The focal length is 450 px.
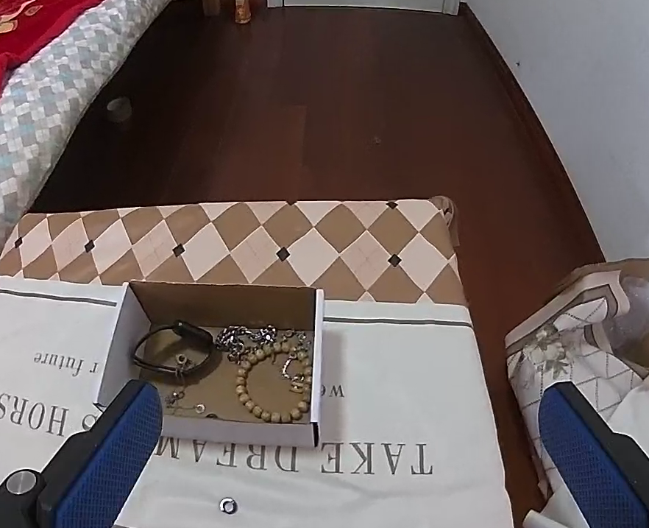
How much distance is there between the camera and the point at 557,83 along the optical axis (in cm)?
115.2

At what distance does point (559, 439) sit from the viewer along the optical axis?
0.092 metres

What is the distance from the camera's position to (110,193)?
1202 mm

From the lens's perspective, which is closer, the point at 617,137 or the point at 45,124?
the point at 45,124

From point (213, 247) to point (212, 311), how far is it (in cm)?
10.7

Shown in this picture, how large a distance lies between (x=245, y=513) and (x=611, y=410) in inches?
24.11

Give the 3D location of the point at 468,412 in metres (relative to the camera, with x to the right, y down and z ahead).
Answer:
(0.132, 0.138, 0.390)

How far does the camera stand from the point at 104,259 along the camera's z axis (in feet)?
1.614

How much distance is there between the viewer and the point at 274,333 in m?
0.435

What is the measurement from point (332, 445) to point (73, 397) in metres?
0.258

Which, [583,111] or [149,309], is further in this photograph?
[583,111]

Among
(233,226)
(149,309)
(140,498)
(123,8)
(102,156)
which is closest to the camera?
(140,498)

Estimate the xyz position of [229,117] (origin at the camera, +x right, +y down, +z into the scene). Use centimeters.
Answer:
(-31.1, -47.3, 140.2)

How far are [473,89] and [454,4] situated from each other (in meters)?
0.770

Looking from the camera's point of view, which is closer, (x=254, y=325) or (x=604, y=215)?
(x=254, y=325)

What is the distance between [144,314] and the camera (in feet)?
1.391

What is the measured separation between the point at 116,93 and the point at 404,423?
163.4cm

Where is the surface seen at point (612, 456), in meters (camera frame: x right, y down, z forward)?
(0.056, 0.039, 0.071)

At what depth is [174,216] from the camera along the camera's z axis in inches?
20.83

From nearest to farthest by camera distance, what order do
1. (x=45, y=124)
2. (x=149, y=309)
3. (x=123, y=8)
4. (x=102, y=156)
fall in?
(x=149, y=309), (x=45, y=124), (x=123, y=8), (x=102, y=156)

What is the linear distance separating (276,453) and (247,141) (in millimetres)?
1112

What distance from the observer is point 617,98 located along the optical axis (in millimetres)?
858

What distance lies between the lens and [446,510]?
13.20 inches
